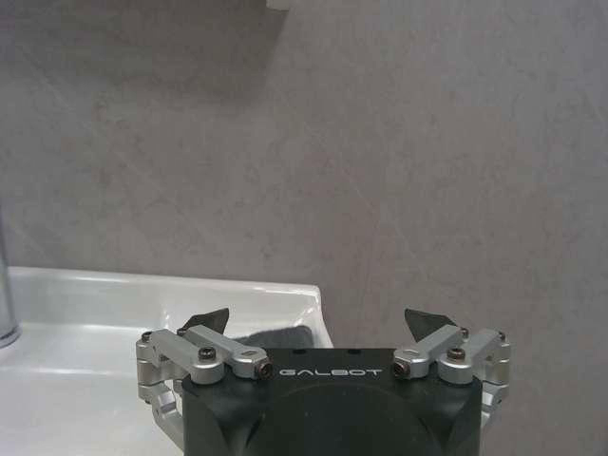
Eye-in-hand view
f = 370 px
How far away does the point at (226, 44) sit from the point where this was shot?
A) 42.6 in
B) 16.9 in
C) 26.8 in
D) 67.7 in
B

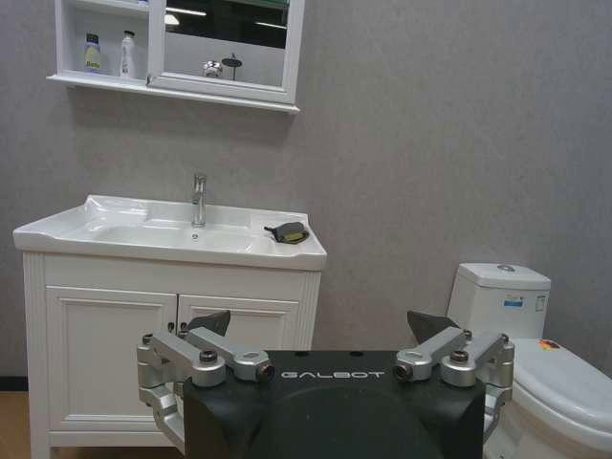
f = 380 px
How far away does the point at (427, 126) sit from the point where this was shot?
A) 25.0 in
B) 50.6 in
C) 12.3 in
B

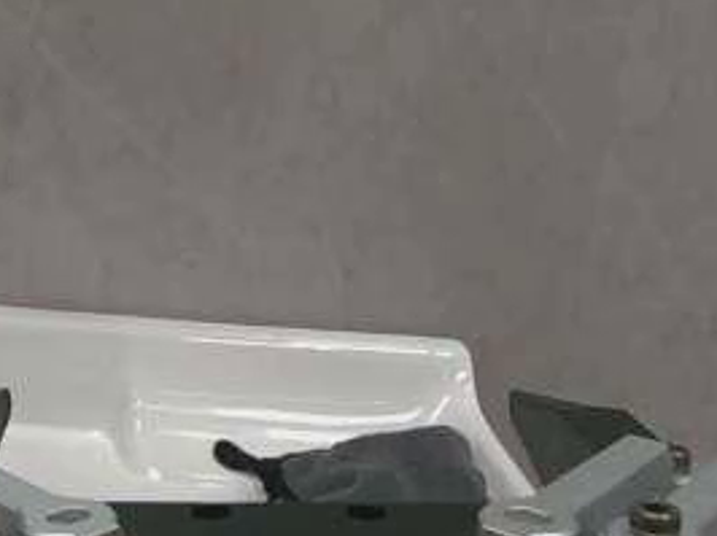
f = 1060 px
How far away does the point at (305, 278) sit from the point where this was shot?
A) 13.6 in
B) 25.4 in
B

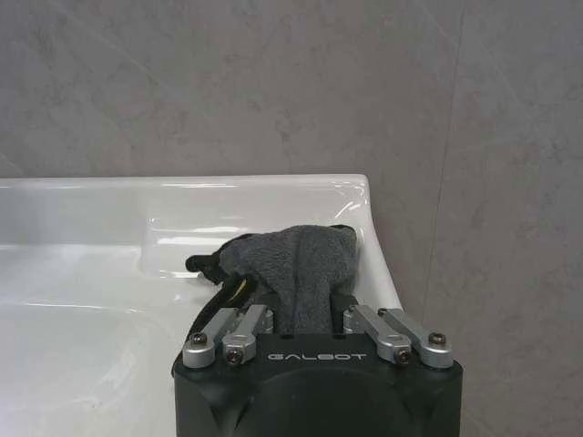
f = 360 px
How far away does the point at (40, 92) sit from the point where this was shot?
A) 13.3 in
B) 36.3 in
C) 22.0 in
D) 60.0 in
A

